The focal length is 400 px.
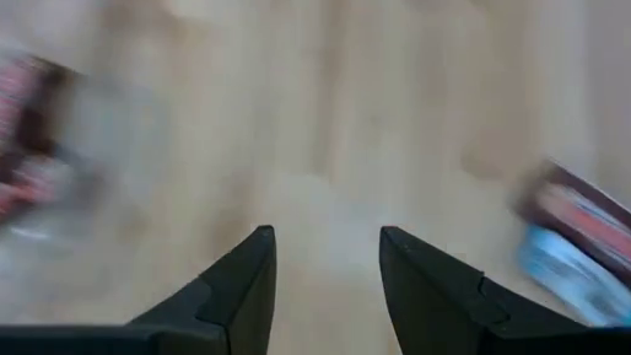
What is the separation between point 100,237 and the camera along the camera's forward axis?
9.95 inches

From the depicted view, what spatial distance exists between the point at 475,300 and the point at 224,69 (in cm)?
25.4

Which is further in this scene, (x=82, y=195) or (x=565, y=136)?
(x=565, y=136)

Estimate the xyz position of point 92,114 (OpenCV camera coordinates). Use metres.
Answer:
(-0.158, -0.044, 0.271)

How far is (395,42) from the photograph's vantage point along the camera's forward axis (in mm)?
293

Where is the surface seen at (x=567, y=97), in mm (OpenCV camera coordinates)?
(178, -57, 290)

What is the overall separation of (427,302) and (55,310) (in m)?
0.255

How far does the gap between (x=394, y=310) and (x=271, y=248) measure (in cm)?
3.3

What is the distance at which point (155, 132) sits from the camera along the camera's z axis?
0.270 metres

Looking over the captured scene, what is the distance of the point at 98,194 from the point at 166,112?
7.2 centimetres

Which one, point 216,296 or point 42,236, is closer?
point 216,296

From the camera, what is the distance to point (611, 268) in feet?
0.811

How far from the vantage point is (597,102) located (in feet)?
0.951

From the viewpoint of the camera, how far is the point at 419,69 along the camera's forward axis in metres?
0.289

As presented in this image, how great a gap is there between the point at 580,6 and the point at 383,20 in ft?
0.490

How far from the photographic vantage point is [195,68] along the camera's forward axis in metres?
0.282

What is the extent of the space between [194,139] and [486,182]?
0.657 ft

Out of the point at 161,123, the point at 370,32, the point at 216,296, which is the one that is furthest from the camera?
the point at 370,32

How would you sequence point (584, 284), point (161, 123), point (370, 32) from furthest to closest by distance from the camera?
point (370, 32) > point (161, 123) > point (584, 284)

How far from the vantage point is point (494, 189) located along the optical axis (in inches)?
10.71

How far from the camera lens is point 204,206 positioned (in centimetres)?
26.1

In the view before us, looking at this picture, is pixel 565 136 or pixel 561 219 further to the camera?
pixel 565 136

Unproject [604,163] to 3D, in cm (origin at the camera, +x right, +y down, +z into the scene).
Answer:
(19.6, -0.9, 27.9)
